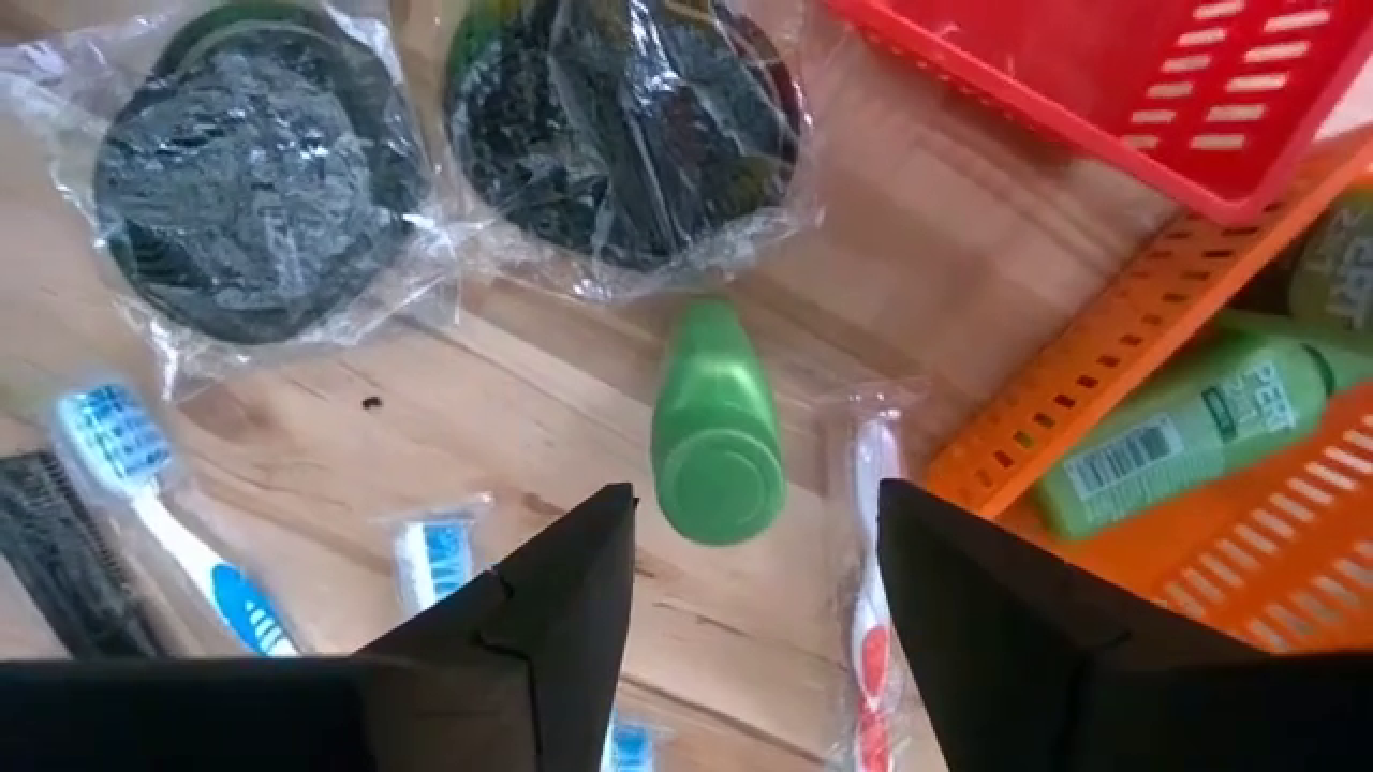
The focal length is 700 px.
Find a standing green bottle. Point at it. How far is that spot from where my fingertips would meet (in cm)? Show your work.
Where the fingertips would meet: at (767, 507), depth ≈ 10.9 cm
Standing green bottle: at (719, 447), depth ≈ 11.8 cm
Forward = object depth − fingertip depth = 11.8 − 10.9 = 0.9 cm
Right of the fingertips ≈ -0.7 cm
Down from the fingertips ≈ -0.9 cm
Distance = √(forward² + right² + down²) = √(0.9² + (-0.7)² + (-0.9)²) = 1.5 cm
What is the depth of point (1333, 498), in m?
0.213
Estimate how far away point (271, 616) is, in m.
0.227
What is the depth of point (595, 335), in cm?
20.9
